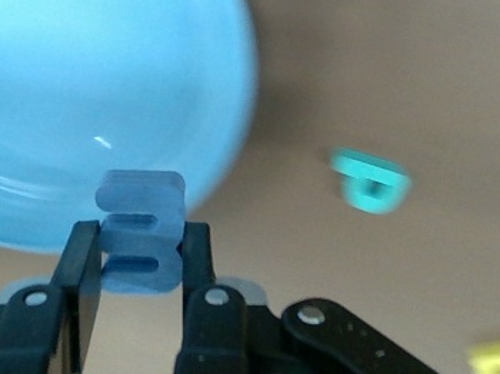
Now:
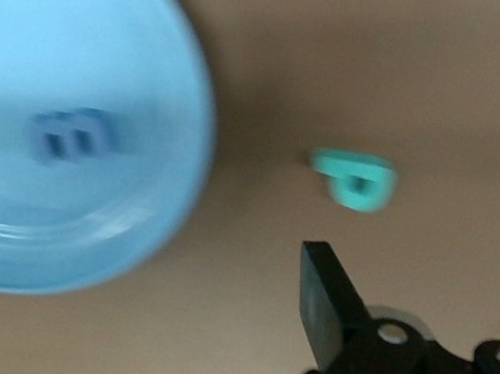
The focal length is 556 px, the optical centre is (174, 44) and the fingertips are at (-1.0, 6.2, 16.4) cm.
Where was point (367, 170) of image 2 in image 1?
[383, 174]
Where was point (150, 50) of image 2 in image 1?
[198, 33]
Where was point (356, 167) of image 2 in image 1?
[373, 171]
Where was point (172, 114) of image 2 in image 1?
[207, 99]
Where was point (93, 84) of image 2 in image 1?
[132, 58]
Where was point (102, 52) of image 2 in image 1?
[147, 27]
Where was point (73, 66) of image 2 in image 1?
[116, 37]
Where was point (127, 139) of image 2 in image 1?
[157, 116]
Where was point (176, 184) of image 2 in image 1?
[199, 166]
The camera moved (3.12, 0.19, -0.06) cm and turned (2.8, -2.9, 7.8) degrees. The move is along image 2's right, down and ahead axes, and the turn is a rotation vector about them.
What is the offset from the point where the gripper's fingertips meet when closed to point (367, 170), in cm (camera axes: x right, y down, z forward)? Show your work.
Same point in image 1: (383, 174)
Lens distortion: small
Corrected for the turn = (383, 174) rotated by (-2.8, 2.9, -7.8) degrees = (437, 173)
Disparity in x = 437 - 367 = 70 px
Pixels from centre = 437 - 174 = 263 px
Depth = (focal length × move right - pixels from centre × move ahead) / disparity = (556 × 3.12 - 263 × (-0.06)) / 70 = (1734.72 - (-15.78)) / 70 = 1750.5 / 70 = 25.0 cm
Right of the camera = (x - centre x) × depth / focal length = (367 - 174) × 25.0 / 556 = 8.7 cm
Down from the camera = (y - centre y) × depth / focal length = (170 - 44) × 25.0 / 556 = 5.7 cm
From the fingertips = (right, down, depth) - fingertips = (8.7, 5.7, 25.0) - (-1.0, 6.2, 16.4) = (9.7, -0.5, 8.6) cm
Between the fingers? no
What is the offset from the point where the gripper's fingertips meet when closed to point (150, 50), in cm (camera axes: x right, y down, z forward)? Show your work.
Same point in image 1: (198, 33)
Lens distortion: small
Corrected for the turn = (198, 33) rotated by (-2.8, 2.9, -7.8) degrees = (226, 55)
Disparity in x = 226 - 150 = 76 px
Pixels from centre = 226 - 174 = 52 px
Depth = (focal length × move right - pixels from centre × move ahead) / disparity = (556 × 3.12 - 52 × (-0.06)) / 76 = (1734.72 - (-3.12)) / 76 = 1737.84 / 76 = 22.9 cm
Right of the camera = (x - centre x) × depth / focal length = (150 - 174) × 22.9 / 556 = -1.0 cm
Down from the camera = (y - centre y) × depth / focal length = (50 - 44) × 22.9 / 556 = 0.2 cm
From the fingertips = (right, down, depth) - fingertips = (-1.0, 0.2, 22.9) - (-1.0, 6.2, 16.4) = (0.0, -6.0, 6.5) cm
Between the fingers? no
